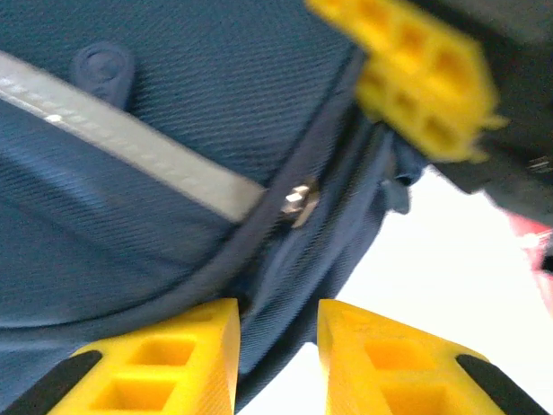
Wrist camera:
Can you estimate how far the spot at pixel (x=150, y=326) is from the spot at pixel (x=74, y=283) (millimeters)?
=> The distance is about 18 millimeters.
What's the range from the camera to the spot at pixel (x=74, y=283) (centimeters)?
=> The depth is 7.2 centimeters.
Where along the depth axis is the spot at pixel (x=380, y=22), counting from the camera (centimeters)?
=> That's 7.8 centimeters.
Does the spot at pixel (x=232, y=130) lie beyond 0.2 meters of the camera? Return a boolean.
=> False
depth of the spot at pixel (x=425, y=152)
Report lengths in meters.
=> Close to 0.096 meters.
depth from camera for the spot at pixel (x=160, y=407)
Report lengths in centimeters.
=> About 6.1 centimeters from the camera.
